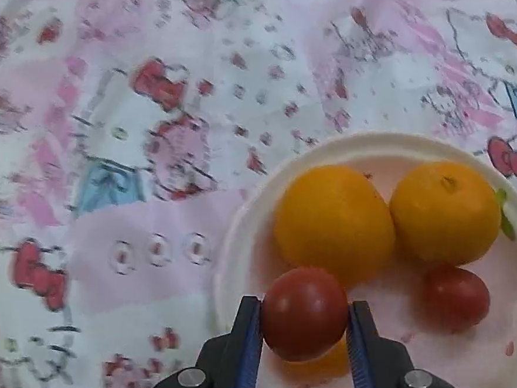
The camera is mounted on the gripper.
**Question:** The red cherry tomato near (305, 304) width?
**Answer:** Approximately 0.027 metres

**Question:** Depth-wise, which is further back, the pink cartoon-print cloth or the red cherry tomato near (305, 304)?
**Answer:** The pink cartoon-print cloth

